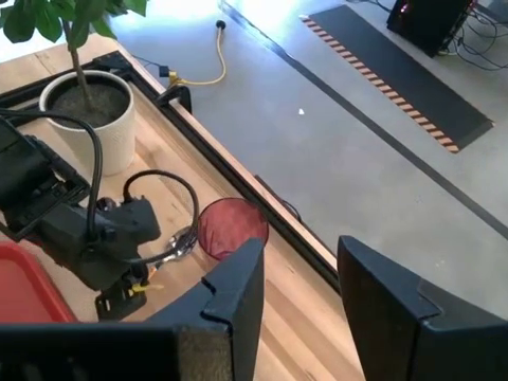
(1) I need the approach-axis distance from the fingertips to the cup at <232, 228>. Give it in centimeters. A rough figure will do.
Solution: 31
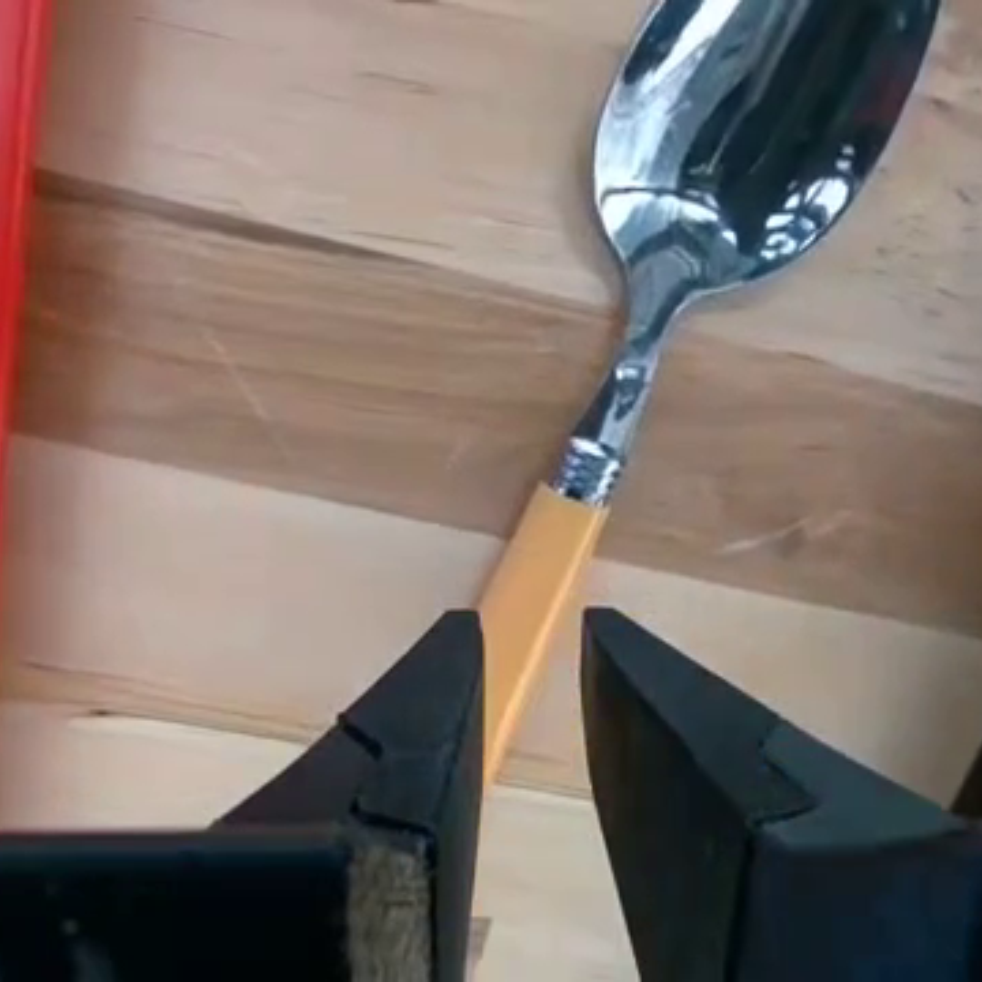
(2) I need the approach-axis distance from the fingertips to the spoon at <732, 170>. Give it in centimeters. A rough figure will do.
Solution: 5
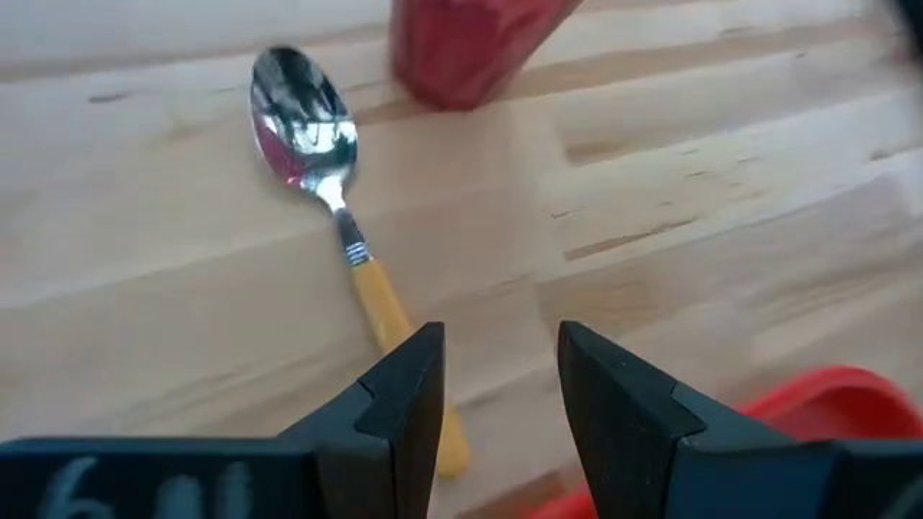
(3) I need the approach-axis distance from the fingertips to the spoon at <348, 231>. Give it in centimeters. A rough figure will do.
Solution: 10
